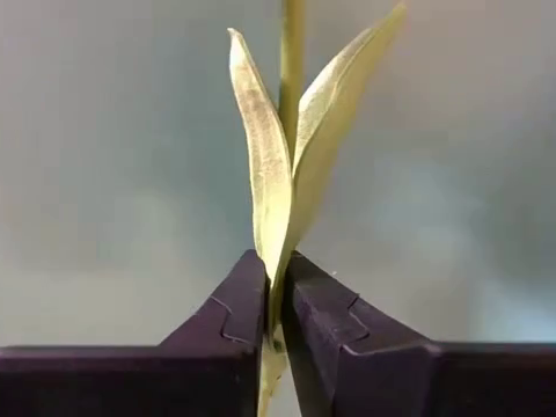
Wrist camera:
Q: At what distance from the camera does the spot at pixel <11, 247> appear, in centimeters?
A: 11.8cm or so.
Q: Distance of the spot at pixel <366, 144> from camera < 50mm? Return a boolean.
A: false
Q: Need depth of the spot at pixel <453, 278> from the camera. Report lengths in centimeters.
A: Roughly 13.2cm.
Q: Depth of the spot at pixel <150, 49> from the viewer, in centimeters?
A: Roughly 9.9cm.
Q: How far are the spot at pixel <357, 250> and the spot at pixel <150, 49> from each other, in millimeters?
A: ~87mm
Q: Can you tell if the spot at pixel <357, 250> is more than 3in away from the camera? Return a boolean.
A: true
